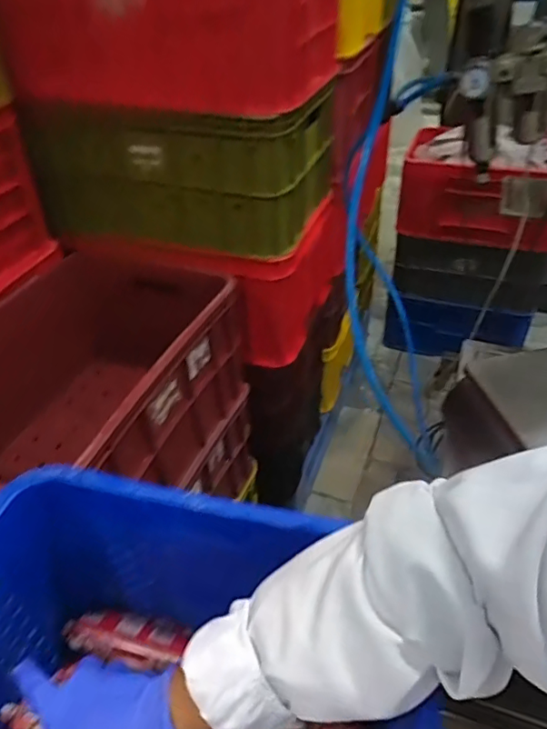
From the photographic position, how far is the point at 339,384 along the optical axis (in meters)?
1.655

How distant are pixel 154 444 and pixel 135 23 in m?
0.619

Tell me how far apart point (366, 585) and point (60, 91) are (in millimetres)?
927

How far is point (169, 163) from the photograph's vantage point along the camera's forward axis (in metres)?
0.908

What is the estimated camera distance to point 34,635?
0.489 meters

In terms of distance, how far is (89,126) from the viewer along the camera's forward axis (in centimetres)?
91.6

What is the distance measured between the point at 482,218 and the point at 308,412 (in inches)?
32.25

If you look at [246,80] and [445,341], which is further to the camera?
[445,341]

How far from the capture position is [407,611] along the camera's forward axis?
277mm

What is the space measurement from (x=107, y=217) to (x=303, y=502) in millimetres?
912

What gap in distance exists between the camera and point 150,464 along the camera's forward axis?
2.577ft

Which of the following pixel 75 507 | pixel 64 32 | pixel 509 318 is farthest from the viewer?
pixel 509 318

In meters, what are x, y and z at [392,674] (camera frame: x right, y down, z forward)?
(0.062, 0.161, 0.282)

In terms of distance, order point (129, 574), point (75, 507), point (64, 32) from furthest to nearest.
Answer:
point (64, 32) > point (129, 574) > point (75, 507)

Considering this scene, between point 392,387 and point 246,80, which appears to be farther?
point 392,387

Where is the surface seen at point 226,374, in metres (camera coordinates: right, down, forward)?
(-0.082, 0.017, 0.954)

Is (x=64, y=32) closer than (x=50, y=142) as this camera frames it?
Yes

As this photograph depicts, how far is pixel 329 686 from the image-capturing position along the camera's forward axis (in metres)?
0.290

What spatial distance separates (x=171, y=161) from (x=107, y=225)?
219 millimetres

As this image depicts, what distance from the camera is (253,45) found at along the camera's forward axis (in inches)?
30.31

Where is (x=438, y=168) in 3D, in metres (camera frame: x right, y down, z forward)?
(0.486, -0.577, 1.597)

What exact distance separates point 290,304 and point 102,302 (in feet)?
1.192

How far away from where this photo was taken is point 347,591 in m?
0.291
